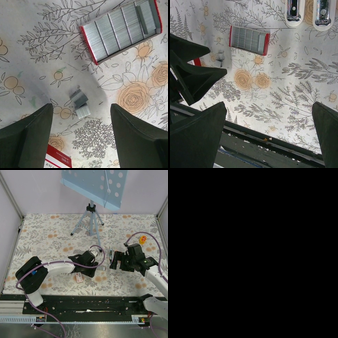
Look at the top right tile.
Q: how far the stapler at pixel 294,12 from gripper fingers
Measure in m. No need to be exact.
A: Something like 0.13 m.
